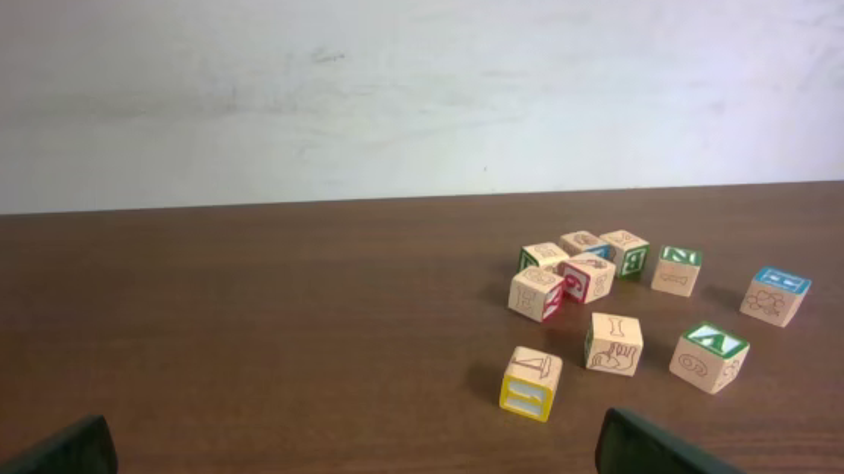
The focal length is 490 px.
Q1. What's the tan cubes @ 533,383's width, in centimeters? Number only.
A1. 3.1

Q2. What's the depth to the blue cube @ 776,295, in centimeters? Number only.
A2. 37.7

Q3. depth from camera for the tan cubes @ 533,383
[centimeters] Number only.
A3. 30.3

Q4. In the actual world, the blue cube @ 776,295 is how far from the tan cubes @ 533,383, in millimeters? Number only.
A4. 233

